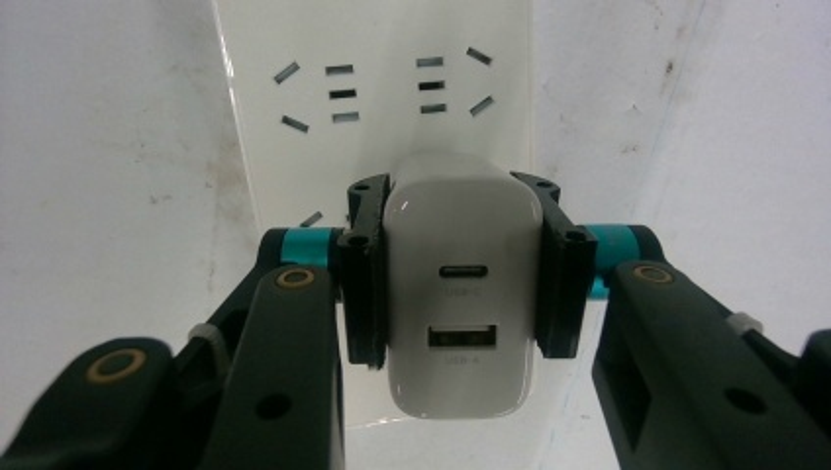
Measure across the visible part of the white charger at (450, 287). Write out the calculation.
Actual size ~ 3.1 cm
Edges: (389, 287), (536, 287)
Apparent size = 536 - 389 = 147 px
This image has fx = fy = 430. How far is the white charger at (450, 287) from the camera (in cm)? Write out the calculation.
Distance = focal length * actual size / apparent size = 430 * 3.1 / 147 = 9.1 cm
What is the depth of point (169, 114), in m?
0.14
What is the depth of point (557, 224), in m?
0.09
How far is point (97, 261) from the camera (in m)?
0.15
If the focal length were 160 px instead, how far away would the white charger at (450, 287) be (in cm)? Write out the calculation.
Distance = focal length * actual size / apparent size = 160 * 3.1 / 147 = 3.4 cm
